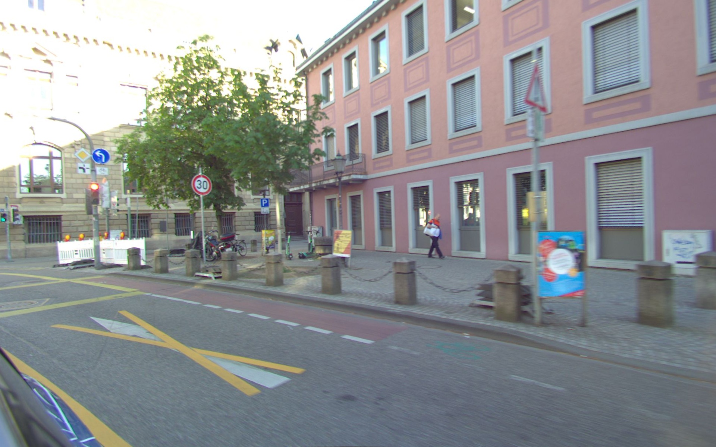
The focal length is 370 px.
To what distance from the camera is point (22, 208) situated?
24.4 meters

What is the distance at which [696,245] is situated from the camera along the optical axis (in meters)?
8.13

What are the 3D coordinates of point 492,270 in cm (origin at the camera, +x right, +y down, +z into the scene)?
(406, 137, 1076)

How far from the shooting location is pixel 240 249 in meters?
17.2

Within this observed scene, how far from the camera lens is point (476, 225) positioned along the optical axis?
1361 cm

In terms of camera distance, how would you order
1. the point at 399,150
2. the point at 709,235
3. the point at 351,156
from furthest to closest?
the point at 351,156 > the point at 399,150 > the point at 709,235

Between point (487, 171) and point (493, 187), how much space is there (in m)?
0.59

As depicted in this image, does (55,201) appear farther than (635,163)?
Yes

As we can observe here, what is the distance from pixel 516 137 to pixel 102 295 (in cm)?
1243

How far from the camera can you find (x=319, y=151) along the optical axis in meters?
10.8

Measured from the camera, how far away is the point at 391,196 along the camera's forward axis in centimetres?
1695

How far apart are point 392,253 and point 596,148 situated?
911 cm

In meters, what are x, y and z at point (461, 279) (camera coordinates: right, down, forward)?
(2.84, 1.46, 9.68)

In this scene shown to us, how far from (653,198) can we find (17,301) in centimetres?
1504

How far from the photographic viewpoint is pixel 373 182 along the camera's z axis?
18.1 metres

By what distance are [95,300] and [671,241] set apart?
1315 centimetres

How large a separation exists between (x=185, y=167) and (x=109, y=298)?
941cm

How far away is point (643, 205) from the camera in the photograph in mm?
9281

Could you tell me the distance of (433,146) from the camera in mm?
14771

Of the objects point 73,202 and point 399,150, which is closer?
point 399,150

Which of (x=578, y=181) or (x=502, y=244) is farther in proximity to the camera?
(x=502, y=244)

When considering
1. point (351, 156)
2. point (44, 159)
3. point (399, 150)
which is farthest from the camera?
point (44, 159)

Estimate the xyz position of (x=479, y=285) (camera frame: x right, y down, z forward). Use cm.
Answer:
(299, 146, 880)
